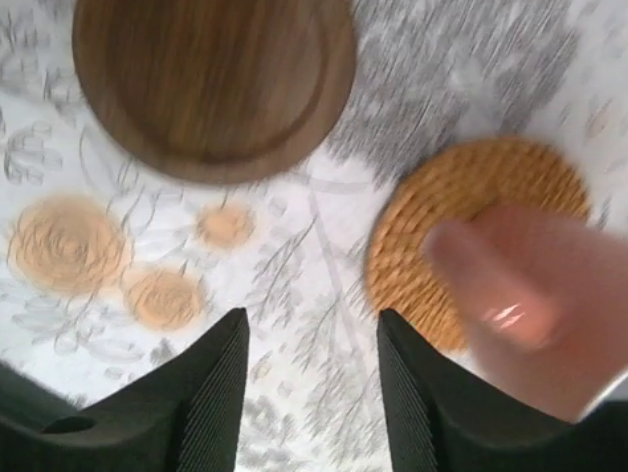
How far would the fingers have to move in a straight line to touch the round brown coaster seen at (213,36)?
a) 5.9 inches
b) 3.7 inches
b
